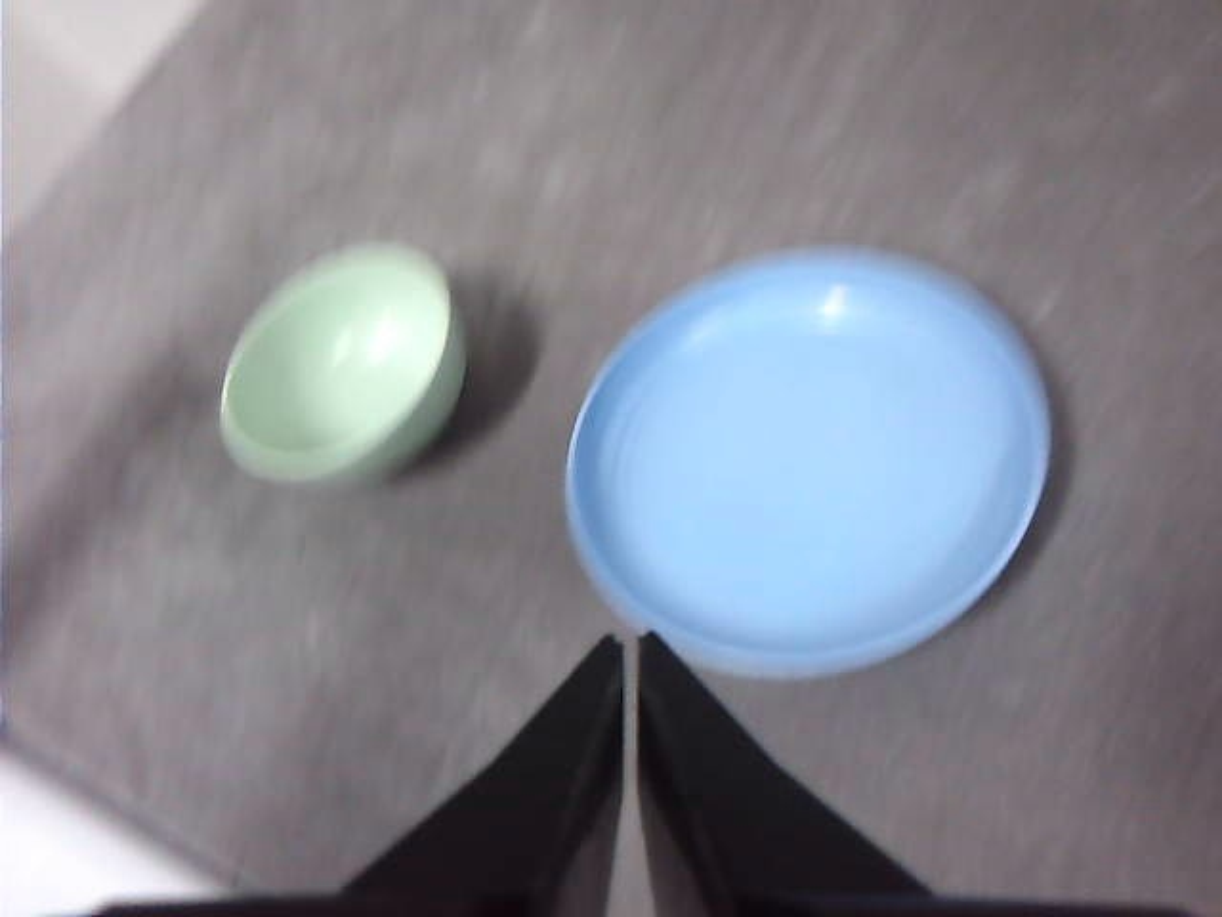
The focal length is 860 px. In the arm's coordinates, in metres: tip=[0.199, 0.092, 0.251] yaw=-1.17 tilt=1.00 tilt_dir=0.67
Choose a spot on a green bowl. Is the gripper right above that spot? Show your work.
Green bowl: pixel (344, 363)
Going straight down, the gripper lands at: (875, 879)
Gap right in the image ~ -0.259 m
Gap up in the image ~ 0.278 m
Image right, in the arm's axes = (cos(yaw), sin(yaw)) = (cos(-1.17), sin(-1.17)) = (0.390, -0.921)
Image up, in the arm's axes = (-sin(yaw), cos(yaw)) = (0.921, 0.390)
Move = gap right * image right + gap up * image up = -0.259 * (0.390, -0.921) + 0.278 * (0.921, 0.390) = (0.155, 0.347) m
Goal = tip + move = (0.199, 0.092) + (0.155, 0.347) = (0.354, 0.439) m
Distance to move = sqrt(0.155**2 + 0.347**2) = 0.380 m
Lined up (within 0.02 m)? 0.380 >= 0.02, so no
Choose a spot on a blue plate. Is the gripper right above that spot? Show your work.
Blue plate: pixel (810, 459)
Going straight down, the gripper lands at: (875, 879)
Gap right in the image ~ -0.002 m
Gap up in the image ~ 0.168 m
Image right, in the arm's axes = (cos(yaw), sin(yaw)) = (cos(-1.17), sin(-1.17)) = (0.390, -0.921)
Image up, in the arm's axes = (-sin(yaw), cos(yaw)) = (0.921, 0.390)
Move = gap right * image right + gap up * image up = -0.002 * (0.390, -0.921) + 0.168 * (0.921, 0.390) = (0.154, 0.067) m
Goal = tip + move = (0.199, 0.092) + (0.154, 0.067) = (0.353, 0.159) m
Distance to move = sqrt(0.154**2 + 0.067**2) = 0.168 m
Lined up (within 0.02 m)? 0.168 >= 0.02, so no
